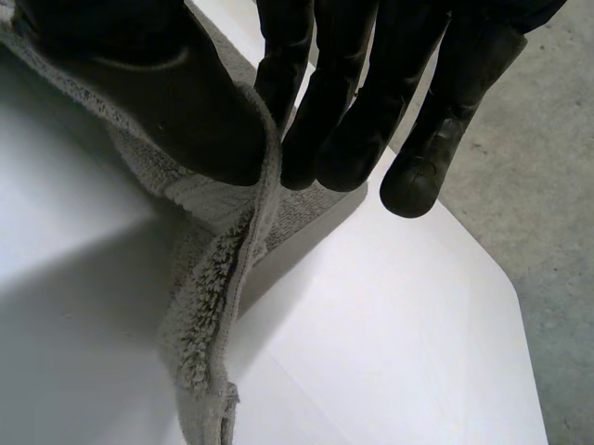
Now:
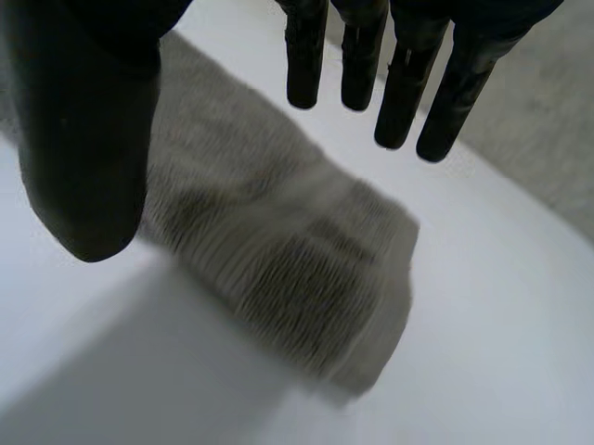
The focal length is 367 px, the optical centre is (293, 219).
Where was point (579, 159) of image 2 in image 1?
[506, 199]
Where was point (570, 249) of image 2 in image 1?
[489, 278]
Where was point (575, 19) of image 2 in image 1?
[516, 77]
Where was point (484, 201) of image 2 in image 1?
[423, 226]
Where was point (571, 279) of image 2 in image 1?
[486, 305]
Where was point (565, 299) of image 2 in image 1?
[479, 323]
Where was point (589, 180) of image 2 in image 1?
[511, 219]
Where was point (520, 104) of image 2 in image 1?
[464, 142]
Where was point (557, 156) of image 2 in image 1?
[488, 193]
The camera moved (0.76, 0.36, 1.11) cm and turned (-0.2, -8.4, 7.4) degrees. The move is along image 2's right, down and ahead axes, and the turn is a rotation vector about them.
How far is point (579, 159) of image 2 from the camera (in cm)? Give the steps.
In image 1: (506, 199)
Lens distortion: small
Corrected for the turn = (506, 199) rotated by (0.2, 8.4, -7.4) degrees = (580, 162)
Shift in y = 162 - 159 = 3 px, too small to triangulate
Depth ≈ 55.3 cm
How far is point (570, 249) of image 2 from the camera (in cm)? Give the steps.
In image 1: (489, 278)
Lens distortion: small
Corrected for the turn = (489, 278) rotated by (0.2, 8.4, -7.4) degrees = (571, 250)
Shift in x = 571 - 570 = 1 px, too small to triangulate
Depth ≈ 51.7 cm
